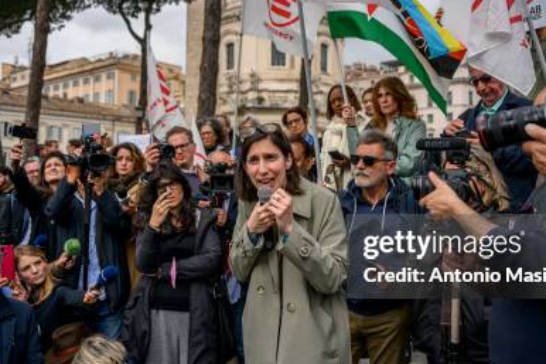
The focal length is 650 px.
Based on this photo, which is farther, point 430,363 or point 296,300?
point 430,363

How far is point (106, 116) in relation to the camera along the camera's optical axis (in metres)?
58.3

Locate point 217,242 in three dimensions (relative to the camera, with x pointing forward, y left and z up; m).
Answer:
(3.73, 0.32, -0.35)

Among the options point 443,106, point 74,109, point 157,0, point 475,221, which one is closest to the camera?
point 475,221

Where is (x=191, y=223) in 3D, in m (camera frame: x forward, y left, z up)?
(3.82, 0.48, -0.24)

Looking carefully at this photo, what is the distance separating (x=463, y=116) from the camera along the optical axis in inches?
154

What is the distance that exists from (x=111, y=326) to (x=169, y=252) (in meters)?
0.89

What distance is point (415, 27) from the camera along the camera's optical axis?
5.69 m

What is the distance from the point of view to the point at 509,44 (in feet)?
12.7

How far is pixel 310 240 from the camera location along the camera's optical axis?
2.62 meters

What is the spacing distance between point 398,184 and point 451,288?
1.07 m

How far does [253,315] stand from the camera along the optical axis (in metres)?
2.85

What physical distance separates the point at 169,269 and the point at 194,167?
1.95 m

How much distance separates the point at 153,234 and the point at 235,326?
110 centimetres

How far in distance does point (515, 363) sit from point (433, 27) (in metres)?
4.34

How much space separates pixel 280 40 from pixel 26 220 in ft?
9.61

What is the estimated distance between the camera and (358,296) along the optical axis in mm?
3274

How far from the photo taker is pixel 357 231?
330 cm

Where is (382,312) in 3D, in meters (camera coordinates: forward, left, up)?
(3.51, -0.59, -0.70)

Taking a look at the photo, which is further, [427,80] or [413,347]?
[427,80]

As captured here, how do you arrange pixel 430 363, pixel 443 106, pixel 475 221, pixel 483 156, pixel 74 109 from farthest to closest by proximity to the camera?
1. pixel 74 109
2. pixel 443 106
3. pixel 430 363
4. pixel 483 156
5. pixel 475 221

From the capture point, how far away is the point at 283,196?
2.56 meters

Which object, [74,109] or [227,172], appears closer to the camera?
[227,172]
